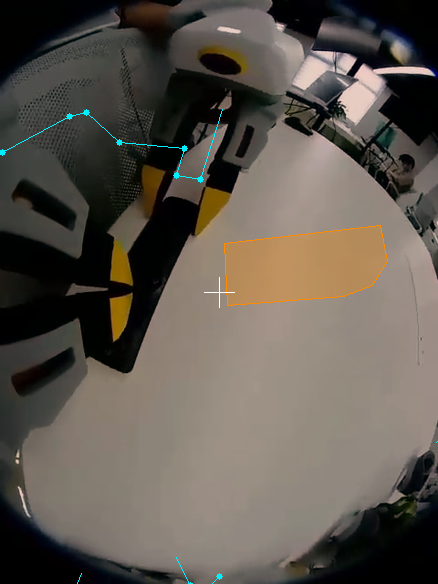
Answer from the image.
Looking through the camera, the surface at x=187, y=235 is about 160mm away.
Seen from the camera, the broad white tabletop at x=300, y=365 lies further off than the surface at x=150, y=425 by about 45mm.
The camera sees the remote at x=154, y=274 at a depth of 140mm.
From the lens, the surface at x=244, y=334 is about 149mm away.
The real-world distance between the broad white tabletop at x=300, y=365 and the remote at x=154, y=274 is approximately 145mm.
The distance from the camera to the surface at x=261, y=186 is 220mm.
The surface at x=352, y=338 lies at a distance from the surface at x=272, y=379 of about 118mm.
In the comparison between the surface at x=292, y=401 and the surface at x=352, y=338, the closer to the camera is the surface at x=292, y=401.
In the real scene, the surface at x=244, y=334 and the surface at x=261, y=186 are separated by 186mm, point to point.
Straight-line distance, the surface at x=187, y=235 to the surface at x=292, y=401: 171mm.
